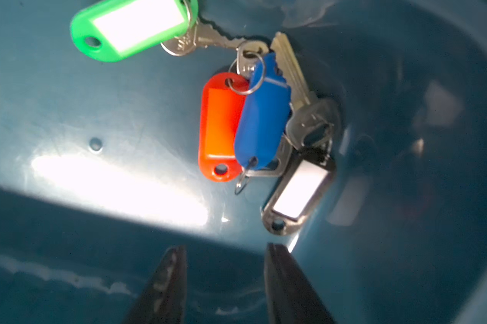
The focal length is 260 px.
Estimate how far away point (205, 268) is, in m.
0.137
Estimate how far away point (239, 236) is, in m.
0.134
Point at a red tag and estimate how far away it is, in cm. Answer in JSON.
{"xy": [221, 125], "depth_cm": 11.2}
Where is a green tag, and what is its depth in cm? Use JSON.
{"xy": [132, 18], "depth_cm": 9.4}
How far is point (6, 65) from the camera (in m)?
0.106
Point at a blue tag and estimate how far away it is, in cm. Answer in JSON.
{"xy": [263, 113], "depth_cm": 10.8}
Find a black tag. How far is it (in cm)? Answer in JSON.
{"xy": [298, 191], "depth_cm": 12.3}
